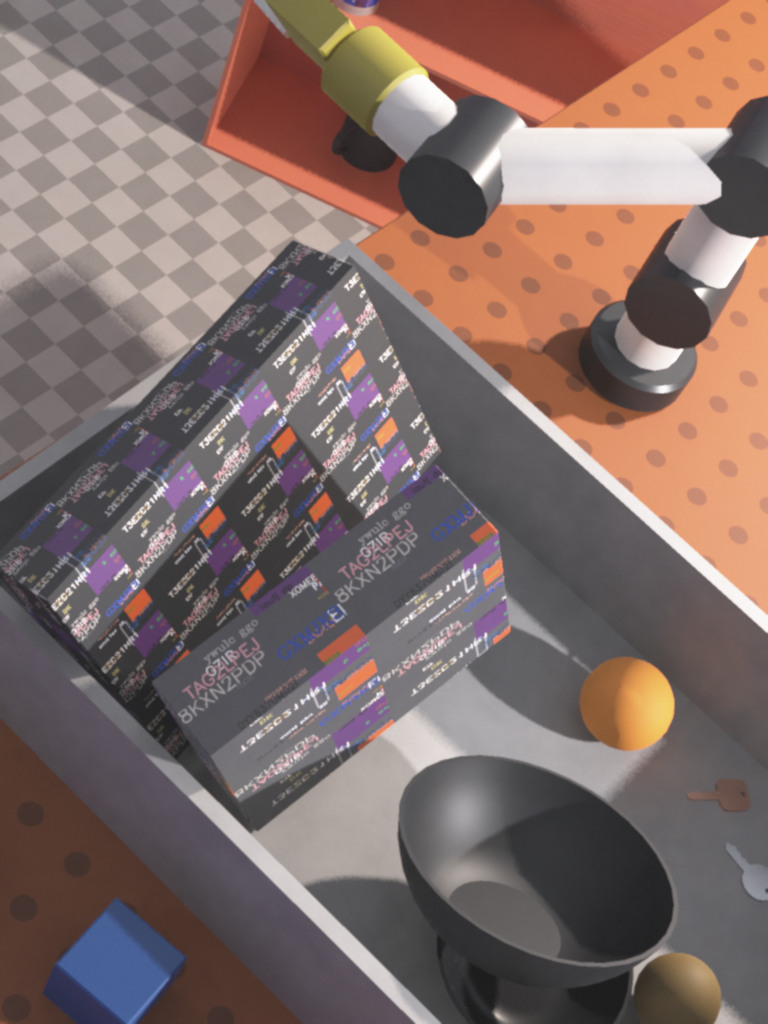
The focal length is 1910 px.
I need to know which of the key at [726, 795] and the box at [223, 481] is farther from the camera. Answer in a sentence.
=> Between the key at [726, 795] and the box at [223, 481], the one lying at greater depth is the key.
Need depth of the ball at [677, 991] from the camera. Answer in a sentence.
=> In this image, the depth of the ball at [677, 991] is roughly 1.22 meters.
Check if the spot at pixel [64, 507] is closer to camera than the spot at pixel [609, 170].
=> yes
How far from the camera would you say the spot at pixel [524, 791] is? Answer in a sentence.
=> Relative to the camera, the spot at pixel [524, 791] sits at a depth of 1.26 meters.
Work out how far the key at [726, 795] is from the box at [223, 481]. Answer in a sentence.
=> The distance from the key at [726, 795] to the box at [223, 481] is 0.46 meters.
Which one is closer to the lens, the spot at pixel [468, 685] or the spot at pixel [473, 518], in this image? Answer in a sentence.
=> Measured from the camera, the closer of the spot at pixel [468, 685] and the spot at pixel [473, 518] is the spot at pixel [473, 518].
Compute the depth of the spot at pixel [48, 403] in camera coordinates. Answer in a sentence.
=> From where the picture was taken, the spot at pixel [48, 403] is about 2.44 meters away.
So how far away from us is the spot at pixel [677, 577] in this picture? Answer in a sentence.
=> The spot at pixel [677, 577] sits 1.34 meters from the camera.
